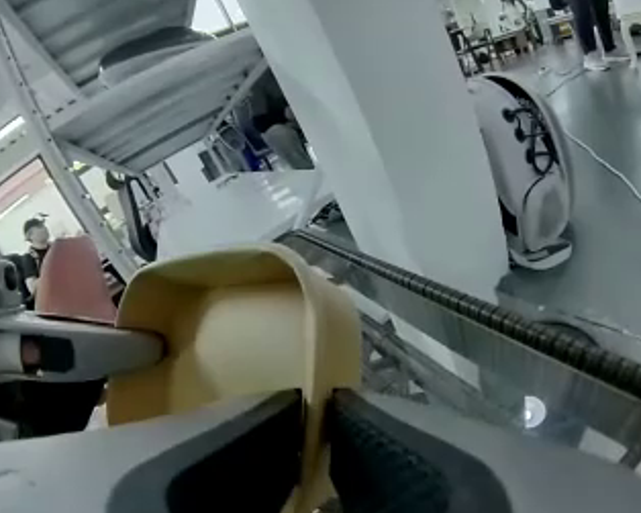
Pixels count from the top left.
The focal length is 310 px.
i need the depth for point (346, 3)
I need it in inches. roughly 14.0 inches
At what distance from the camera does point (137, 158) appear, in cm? roughly 132.8 centimetres
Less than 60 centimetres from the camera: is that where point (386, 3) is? yes
